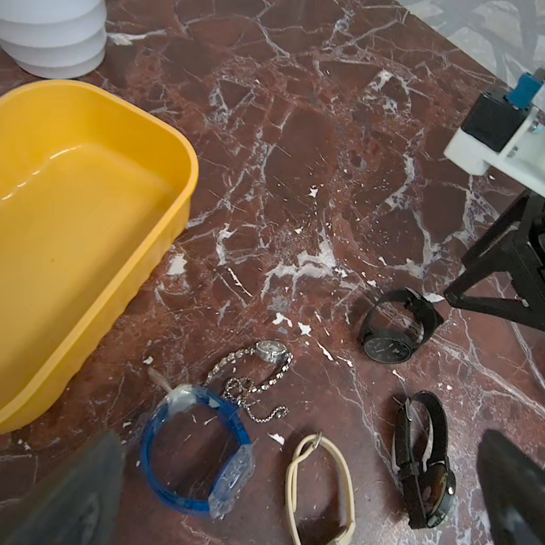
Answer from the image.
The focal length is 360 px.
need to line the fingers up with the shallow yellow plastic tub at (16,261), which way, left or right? Left
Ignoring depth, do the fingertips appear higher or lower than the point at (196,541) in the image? Higher
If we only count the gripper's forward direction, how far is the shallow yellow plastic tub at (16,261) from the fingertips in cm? 18.5 cm
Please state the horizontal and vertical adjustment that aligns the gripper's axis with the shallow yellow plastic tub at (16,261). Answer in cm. Left: 22.6 cm and down: 4.9 cm
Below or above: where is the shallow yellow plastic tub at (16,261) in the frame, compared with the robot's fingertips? Above
